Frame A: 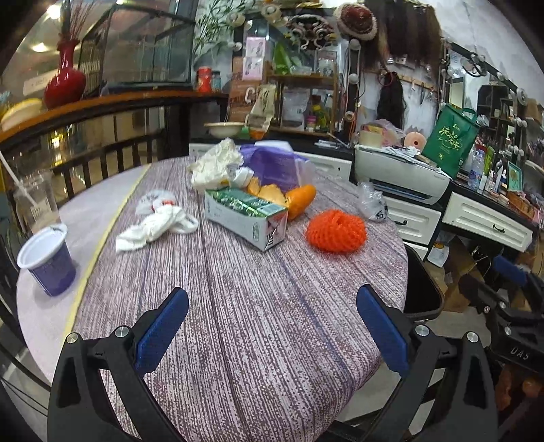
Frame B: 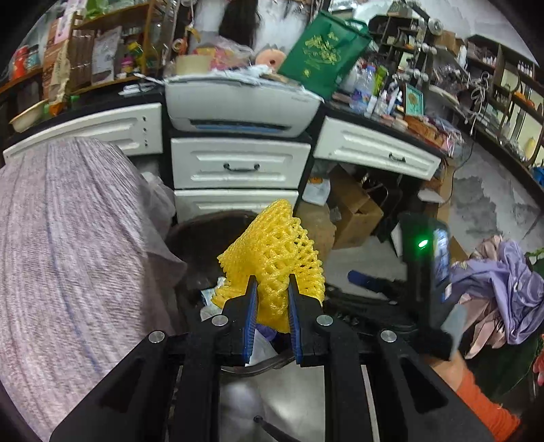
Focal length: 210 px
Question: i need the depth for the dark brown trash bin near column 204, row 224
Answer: I'd estimate 409 mm.

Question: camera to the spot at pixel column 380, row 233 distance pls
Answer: Roughly 1299 mm from the viewpoint.

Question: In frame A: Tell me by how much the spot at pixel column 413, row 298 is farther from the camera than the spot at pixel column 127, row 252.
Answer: 269 mm more distance.

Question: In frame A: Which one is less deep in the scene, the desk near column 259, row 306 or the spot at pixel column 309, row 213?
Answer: The desk near column 259, row 306 is the nearer one.

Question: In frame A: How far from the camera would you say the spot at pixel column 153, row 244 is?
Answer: Depth: 252 mm.

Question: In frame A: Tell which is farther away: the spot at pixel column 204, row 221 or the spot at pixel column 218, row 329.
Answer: That's the spot at pixel column 204, row 221.

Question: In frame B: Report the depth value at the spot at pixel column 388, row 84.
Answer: Depth: 764 mm.

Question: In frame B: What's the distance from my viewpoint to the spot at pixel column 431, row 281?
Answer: The depth is 112 mm.

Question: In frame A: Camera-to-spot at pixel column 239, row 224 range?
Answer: I'd estimate 256 mm.

